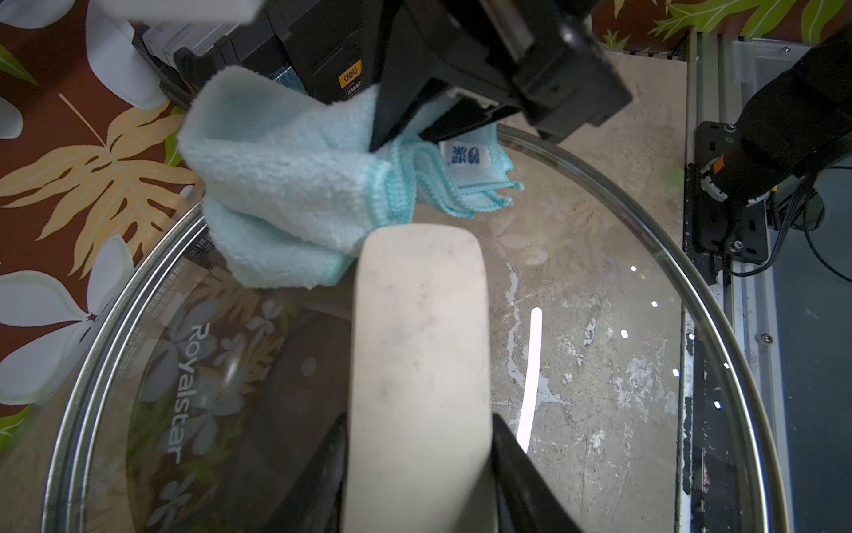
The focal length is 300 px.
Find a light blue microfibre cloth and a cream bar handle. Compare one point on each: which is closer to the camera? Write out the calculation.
Light blue microfibre cloth: pixel (286, 185), depth ≈ 10.2 cm
Cream bar handle: pixel (420, 346), depth ≈ 8.0 cm
Compare the depths: 8.0 < 10.2
Answer: cream bar handle
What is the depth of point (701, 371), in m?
0.319
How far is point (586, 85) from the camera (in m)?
0.078
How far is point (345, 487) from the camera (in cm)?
7.5
